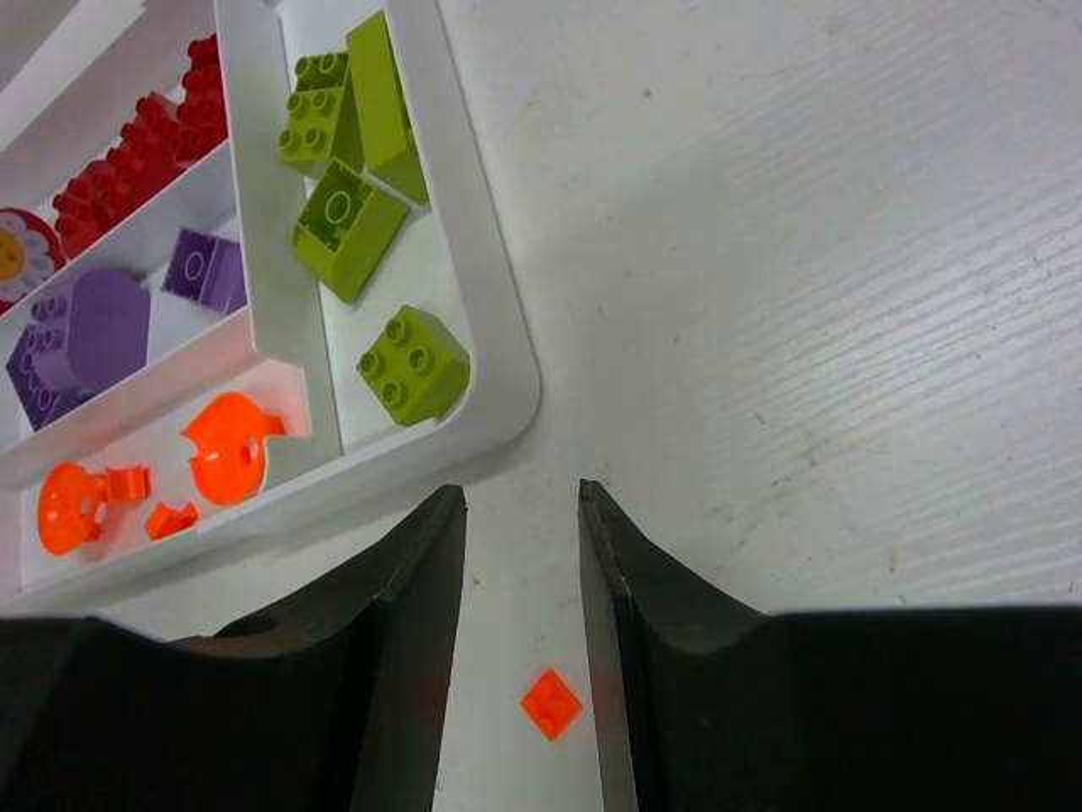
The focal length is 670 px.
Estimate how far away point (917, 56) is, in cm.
19.1
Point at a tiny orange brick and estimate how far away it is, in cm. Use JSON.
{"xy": [550, 702], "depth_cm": 21.7}
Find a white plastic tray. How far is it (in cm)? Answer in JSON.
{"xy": [298, 342], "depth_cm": 26.9}
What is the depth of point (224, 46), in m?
0.285
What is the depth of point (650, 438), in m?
0.213
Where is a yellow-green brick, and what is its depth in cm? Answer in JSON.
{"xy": [393, 159], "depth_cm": 23.9}
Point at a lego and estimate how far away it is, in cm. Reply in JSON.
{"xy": [347, 227], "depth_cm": 26.3}
